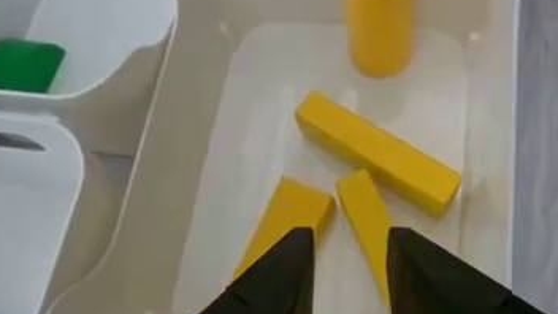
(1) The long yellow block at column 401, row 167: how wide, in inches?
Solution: 0.7 inches
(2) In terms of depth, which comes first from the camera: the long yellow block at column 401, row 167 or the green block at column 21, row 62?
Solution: the long yellow block
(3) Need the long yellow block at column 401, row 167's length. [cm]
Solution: 7.7 centimeters
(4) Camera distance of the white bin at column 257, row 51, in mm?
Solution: 274 millimeters
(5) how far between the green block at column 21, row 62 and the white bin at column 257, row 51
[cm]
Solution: 13.3 centimeters
